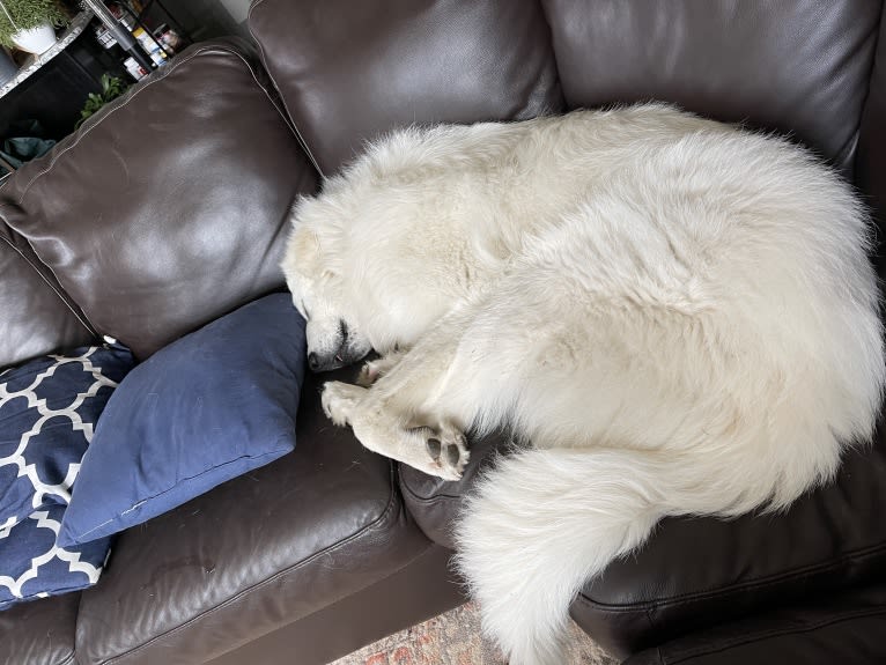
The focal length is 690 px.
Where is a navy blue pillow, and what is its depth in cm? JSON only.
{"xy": [193, 419], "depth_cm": 104.2}
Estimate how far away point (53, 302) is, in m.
1.346
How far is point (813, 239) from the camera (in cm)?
89.9
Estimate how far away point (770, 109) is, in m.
1.032
